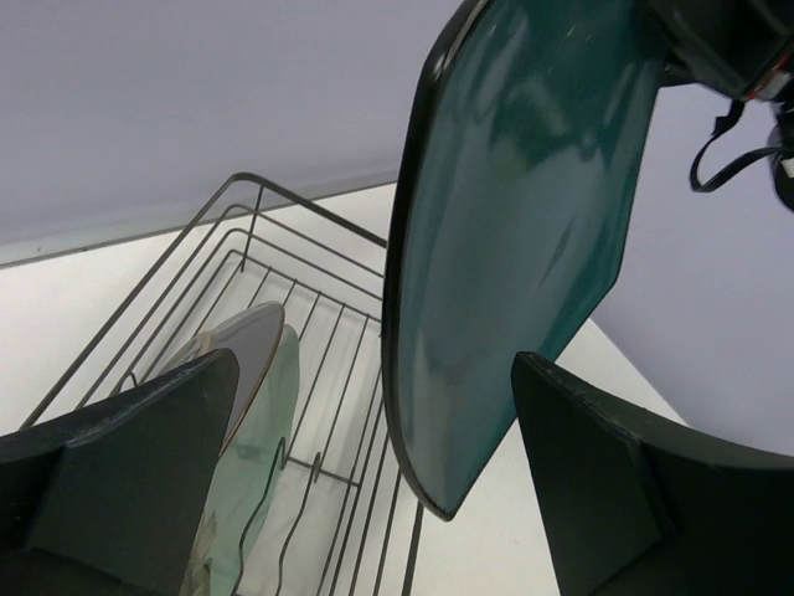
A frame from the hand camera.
State whether the round grey plate at <242, 342> appears to the left or right of the gripper in the photo.
Left.
With the round mint-green plate at <267, 435> as the reference, is the round grey plate at <242, 342> down or up on screen?
Up.
Would the fingertips undershoot the level of the round mint-green plate at <267, 435> were the gripper moved 170 millimeters forward along its axis?
No.
To line the gripper up with the round mint-green plate at <267, 435> along the image's horizontal axis, should it move left or right?
Left.
